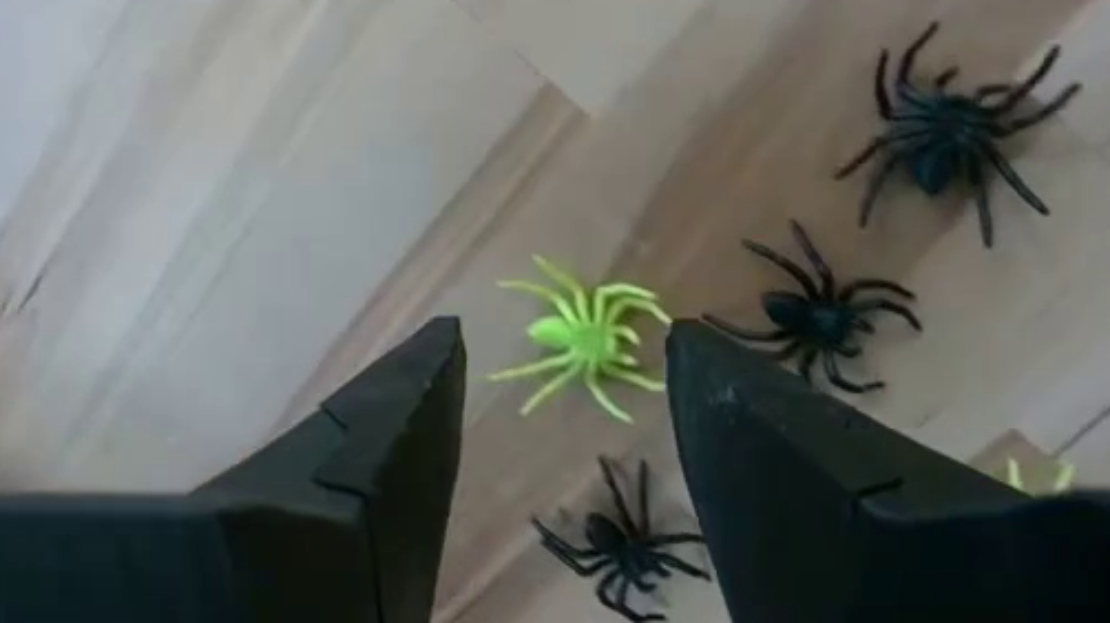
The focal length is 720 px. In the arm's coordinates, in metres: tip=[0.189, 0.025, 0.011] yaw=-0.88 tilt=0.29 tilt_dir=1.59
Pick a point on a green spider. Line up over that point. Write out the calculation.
Green spider: at (576, 334)
Spot straight below the gripper: (593, 311)
Offset right in the image: about -0.002 m
Offset up in the image: about -0.004 m
Image right, in the arm's axes = (cos(yaw), sin(yaw)) = (cos(-0.88), sin(-0.88)) = (0.637, -0.771)
Image up, in the arm's axes = (-sin(yaw), cos(yaw)) = (0.771, 0.637)
Move = offset right * image right + offset up * image up = -0.002 * (0.637, -0.771) + (-0.004) * (0.771, 0.637) = (-0.004, -0.001) m
Target = tip + move = (0.189, 0.025) + (-0.004, -0.001) = (0.185, 0.024) m
Length of the move = sqrt((-0.004)^2 + (-0.001)^2) = 0.004 m
Lined up before moving (within 0.02 m)? 0.004 < 0.02, so yes
